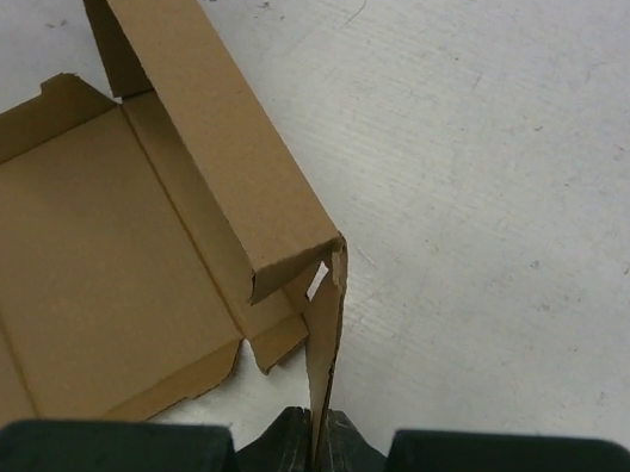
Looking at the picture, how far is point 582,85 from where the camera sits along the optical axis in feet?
0.71

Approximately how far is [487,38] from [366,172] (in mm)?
92

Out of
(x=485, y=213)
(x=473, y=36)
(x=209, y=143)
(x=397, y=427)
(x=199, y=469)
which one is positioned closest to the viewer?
(x=199, y=469)

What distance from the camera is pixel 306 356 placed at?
0.18 meters

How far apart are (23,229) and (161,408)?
3.89 inches

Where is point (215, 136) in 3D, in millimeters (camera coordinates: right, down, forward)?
(-25, -25, 118)

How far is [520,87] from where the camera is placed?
21.6cm

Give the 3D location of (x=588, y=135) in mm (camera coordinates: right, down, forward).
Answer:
(122, -45, 208)

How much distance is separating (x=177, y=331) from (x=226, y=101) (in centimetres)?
10.3

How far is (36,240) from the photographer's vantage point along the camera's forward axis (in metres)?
0.20

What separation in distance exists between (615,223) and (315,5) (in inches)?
6.66

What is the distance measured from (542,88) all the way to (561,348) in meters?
0.12

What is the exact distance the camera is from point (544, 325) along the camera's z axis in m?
0.18

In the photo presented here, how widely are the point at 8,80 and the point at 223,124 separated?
163 millimetres

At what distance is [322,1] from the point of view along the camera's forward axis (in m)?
0.23

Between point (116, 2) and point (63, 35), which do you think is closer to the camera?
point (116, 2)

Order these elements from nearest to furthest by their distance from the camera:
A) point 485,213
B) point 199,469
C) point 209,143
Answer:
point 199,469, point 209,143, point 485,213

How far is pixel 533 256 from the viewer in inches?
7.57

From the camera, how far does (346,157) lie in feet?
0.68

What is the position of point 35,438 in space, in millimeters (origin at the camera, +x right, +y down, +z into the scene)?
(-25, 18, 41)

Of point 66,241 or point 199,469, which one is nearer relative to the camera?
point 199,469

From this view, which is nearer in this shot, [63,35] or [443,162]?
[443,162]

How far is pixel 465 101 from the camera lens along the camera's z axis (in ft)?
0.70
